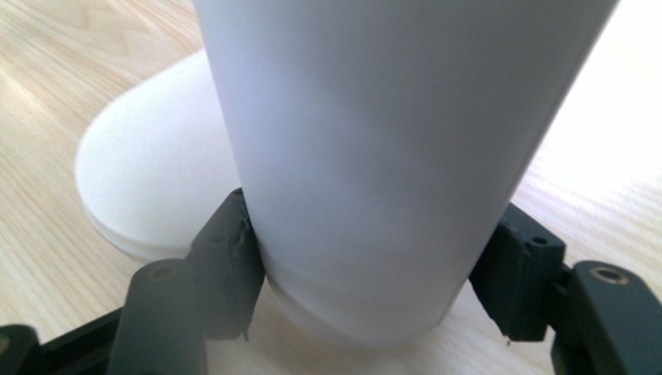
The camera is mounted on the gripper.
Which one is more in the foreground, the point at (x=325, y=321) or the point at (x=46, y=227)?
the point at (x=325, y=321)
Who's farther from the camera here, the point at (x=292, y=303) or the point at (x=636, y=241)?
the point at (x=636, y=241)
How far back from the lens is the point at (x=241, y=339)?
0.107 m
What's the distance from my viewpoint to the point at (x=586, y=210)?
0.142 m
